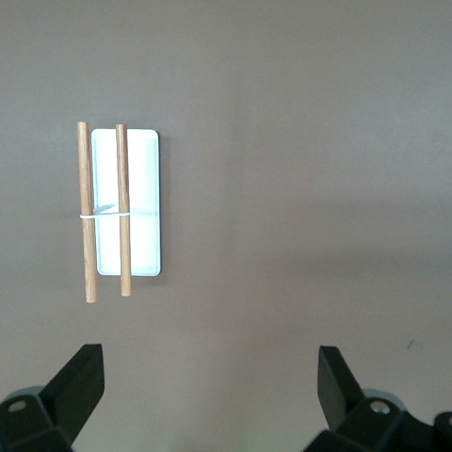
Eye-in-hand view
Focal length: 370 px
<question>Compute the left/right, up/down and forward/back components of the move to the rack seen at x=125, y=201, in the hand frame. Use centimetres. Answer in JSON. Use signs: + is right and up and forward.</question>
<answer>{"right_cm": -14.0, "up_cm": 7.1, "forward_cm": 34.7}</answer>
